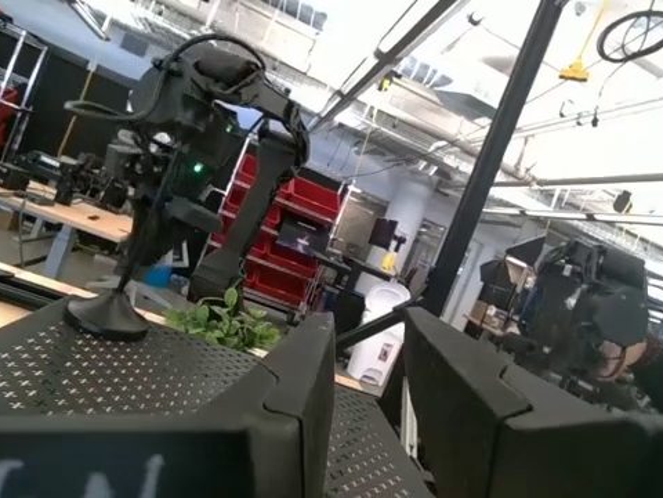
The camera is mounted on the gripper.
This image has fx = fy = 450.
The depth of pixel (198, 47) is 0.5 m.
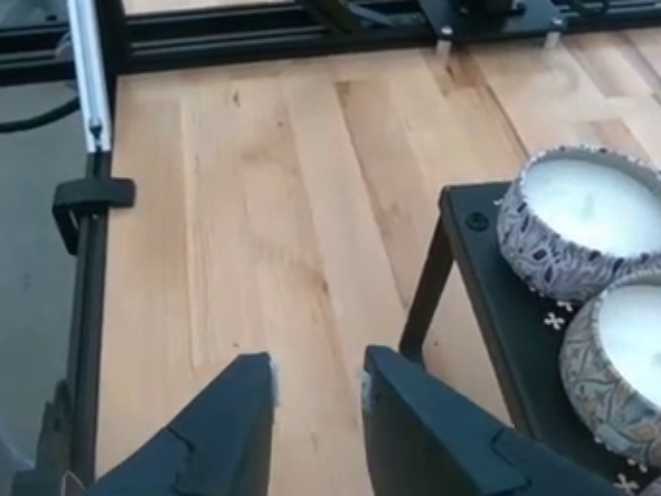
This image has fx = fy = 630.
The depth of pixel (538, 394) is 0.2 m.
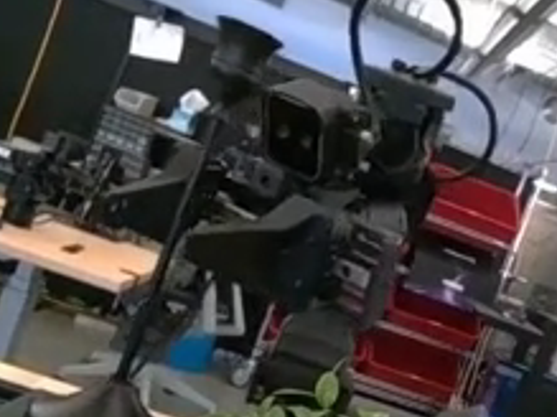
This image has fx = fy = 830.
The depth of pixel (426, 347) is 4.2 m.
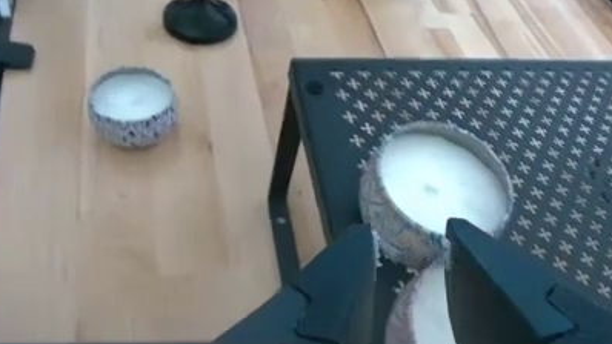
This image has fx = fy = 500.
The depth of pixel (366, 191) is 0.2 m.
